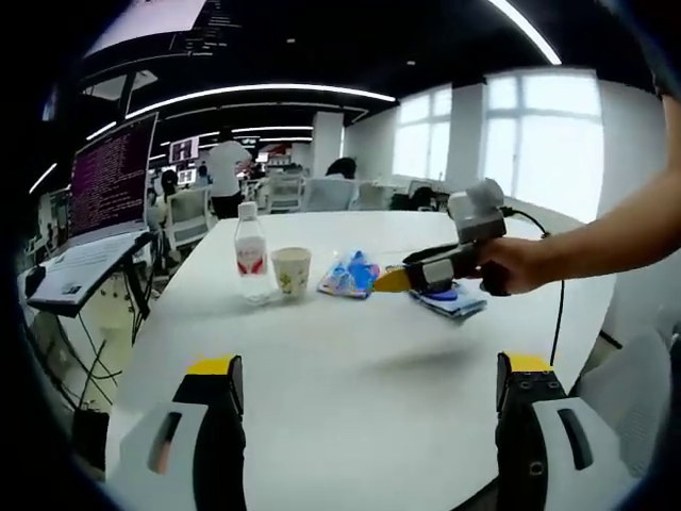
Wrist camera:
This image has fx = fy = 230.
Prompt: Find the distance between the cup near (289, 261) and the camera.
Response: 36 cm

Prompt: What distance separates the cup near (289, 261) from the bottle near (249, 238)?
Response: 8 cm

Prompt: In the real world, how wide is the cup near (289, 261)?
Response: 6 cm

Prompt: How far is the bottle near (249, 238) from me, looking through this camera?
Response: 32 cm

